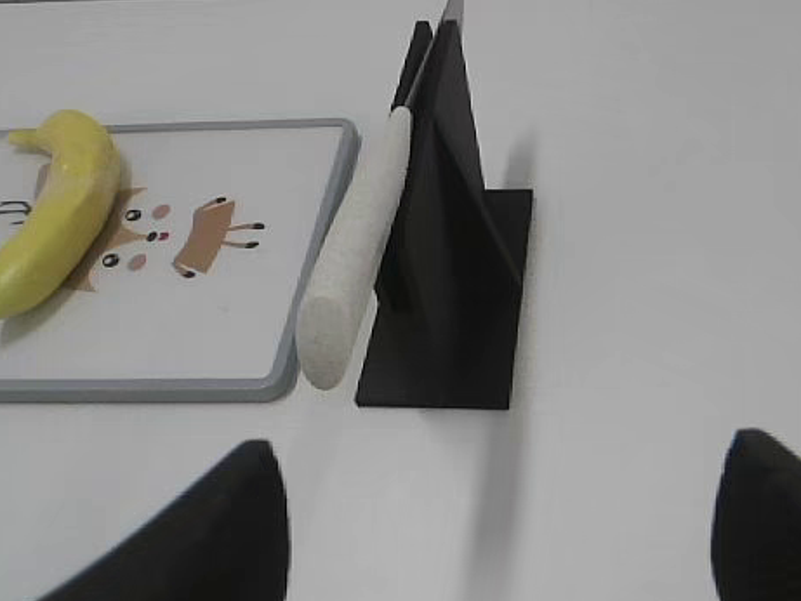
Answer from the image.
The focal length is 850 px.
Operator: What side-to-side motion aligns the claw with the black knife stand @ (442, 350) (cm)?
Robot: 2.5 cm left, more or less.
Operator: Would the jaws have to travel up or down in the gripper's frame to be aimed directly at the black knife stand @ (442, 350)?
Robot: It's down.
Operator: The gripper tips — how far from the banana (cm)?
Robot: Looks like 43.4 cm.
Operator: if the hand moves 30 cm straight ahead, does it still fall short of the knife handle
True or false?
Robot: false
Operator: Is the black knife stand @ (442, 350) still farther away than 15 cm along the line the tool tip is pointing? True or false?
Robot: true
